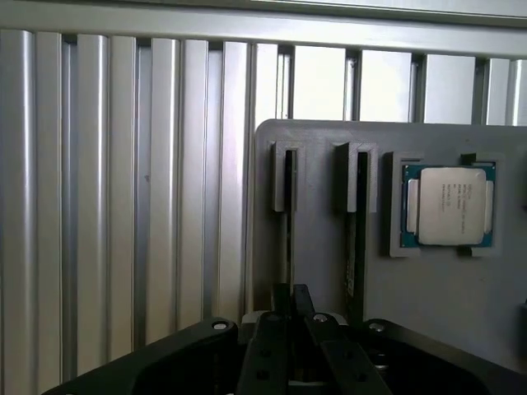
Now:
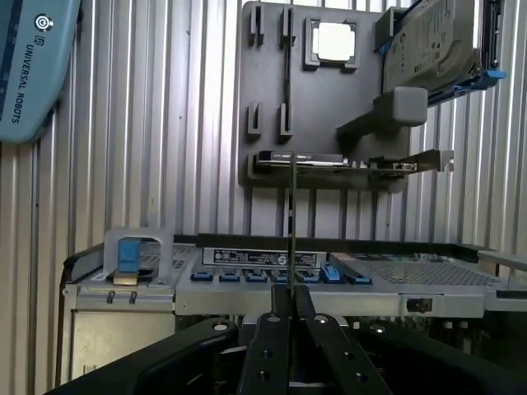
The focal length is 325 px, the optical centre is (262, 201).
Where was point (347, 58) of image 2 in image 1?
[479, 240]
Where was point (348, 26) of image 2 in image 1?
[481, 170]
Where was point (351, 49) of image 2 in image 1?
[485, 220]
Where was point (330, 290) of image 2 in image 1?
out of view
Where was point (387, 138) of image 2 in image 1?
out of view
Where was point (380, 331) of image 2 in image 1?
on the gripper
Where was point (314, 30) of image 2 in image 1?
[410, 183]
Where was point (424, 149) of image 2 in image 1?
out of view
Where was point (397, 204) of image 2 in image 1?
out of view
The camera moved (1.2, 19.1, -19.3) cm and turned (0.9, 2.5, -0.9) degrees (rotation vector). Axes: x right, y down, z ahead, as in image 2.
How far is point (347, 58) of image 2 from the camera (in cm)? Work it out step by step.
Match in image 1: (479, 240)
Lens distortion: small
Without the rotation = (479, 240) rotated by (-0.9, -2.5, 0.9) degrees = (459, 247)
Disparity in y = 247 − 58 = 189 px
Pixels from centre = 247 − 201 = 46 px
Depth = (focal length × move down − pixels from centre × move ahead) / disparity = (325 × 19.1 − 46 × (-19.3)) / 189 = (6207.5 − (-887.8)) / 189 = 7095.3 / 189 = 37.5 cm
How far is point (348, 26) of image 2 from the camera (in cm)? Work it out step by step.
Match in image 1: (481, 170)
Lens distortion: small
Without the rotation = (481, 170) rotated by (-0.9, -2.5, 0.9) degrees = (461, 179)
Disparity in y = 179 − 26 = 153 px
Pixels from centre = 179 − 201 = -22 px
Depth = (focal length × move down − pixels from centre × move ahead) / disparity = (325 × 19.1 − (-22) × (-19.3)) / 153 = (6207.5 − 424.6) / 153 = 5782.9 / 153 = 37.8 cm
